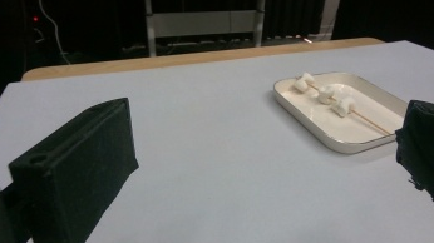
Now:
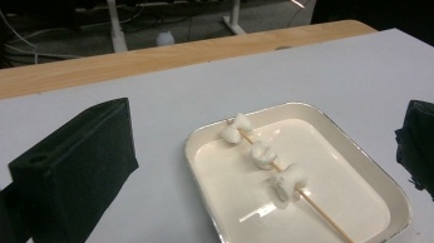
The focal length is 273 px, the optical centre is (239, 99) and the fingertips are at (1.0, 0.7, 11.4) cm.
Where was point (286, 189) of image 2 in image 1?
[344, 107]
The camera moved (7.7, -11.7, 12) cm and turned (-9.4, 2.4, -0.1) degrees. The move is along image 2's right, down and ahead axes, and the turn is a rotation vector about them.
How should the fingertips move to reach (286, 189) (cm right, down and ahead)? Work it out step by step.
Match in image 1: (344, 107)
Lens distortion: small
Corrected for the turn = (344, 107) rotated by (9.4, -2.4, 0.1) degrees = (332, 62)
Parallax in y = 62 - 189 = -127 px
Pixels from centre = 62 - 99 = -37 px
Depth = (focal length × move down - pixels from centre × move ahead) / parallax = (273 × (-11.7) - (-37) × 12) / (-127) = (-3194.1 - (-444)) / (-127) = -2750.1 / (-127) = 21.7 cm
Right of the camera = (x - centre x) × depth / focal length = (286 - 239) × 21.7 / 273 = 3.7 cm
Down from the camera = (y - centre y) × depth / focal length = (189 - 99) × 21.7 / 273 = 7.2 cm
Offset = (right, down, depth) - fingertips = (3.7, 7.2, 21.7) - (1.0, 0.7, 11.4) = (2.7, 6.5, 10.3) cm
Would the fingertips close on that exact spot? no
